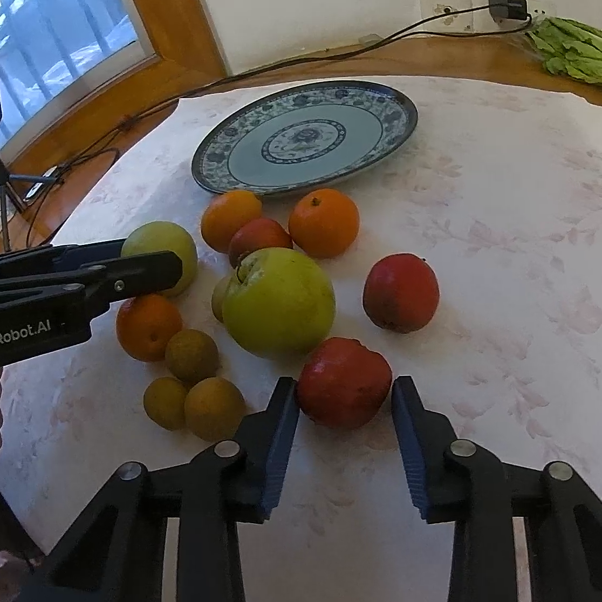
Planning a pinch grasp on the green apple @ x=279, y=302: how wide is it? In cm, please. Approximately 4 cm.
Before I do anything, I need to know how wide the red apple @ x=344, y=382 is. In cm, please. Around 3 cm across.
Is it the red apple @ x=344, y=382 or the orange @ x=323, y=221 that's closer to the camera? The red apple is nearer the lens.
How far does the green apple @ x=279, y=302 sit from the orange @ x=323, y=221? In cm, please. 6 cm or so.
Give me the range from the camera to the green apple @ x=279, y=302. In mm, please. 115 mm.
